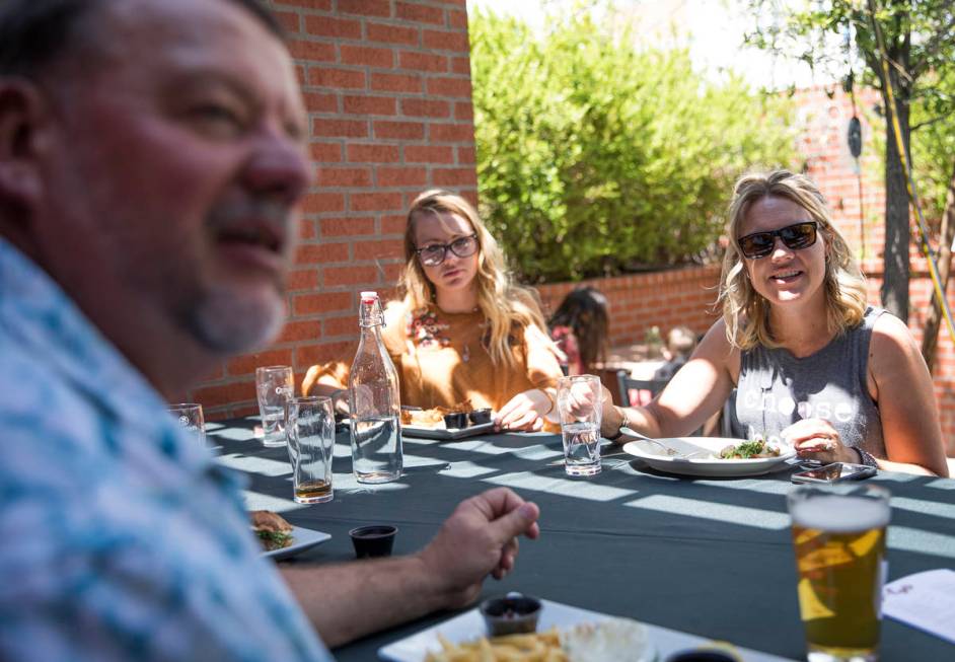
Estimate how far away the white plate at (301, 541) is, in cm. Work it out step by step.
Opposite edges: (265, 556), (323, 532)
Physical size ≈ 11.7 cm
Size in pixels = √((323 - 265)² + (556 - 532)²) = 63 px
Focal length ≈ 950 px
Distance = focal length × physical size / size in pixels = 950 × 11.7 / 63 = 176.4 cm
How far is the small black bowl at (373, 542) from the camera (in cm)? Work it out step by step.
Opposite edges: (349, 533), (397, 533)
Physical size ≈ 8.4 cm
Size in pixels = 397 - 349 = 48 px
Distance = focal length × physical size / size in pixels = 950 × 8.4 / 48 = 166.2 cm
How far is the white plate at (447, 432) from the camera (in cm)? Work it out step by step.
Opposite edges: (401, 434), (493, 430)
Physical size ≈ 28.4 cm
Size in pixels = √((493 - 401)² + (434 - 430)²) = 92 px
Distance = focal length × physical size / size in pixels = 950 × 28.4 / 92 = 293.3 cm
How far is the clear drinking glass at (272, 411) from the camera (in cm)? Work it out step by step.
Opposite edges: (274, 365), (280, 446)
Physical size ≈ 26.6 cm
Size in pixels = √((280 - 274)² + (446 - 365)²) = 81 px
Distance = focal length × physical size / size in pixels = 950 × 26.6 / 81 = 312.0 cm
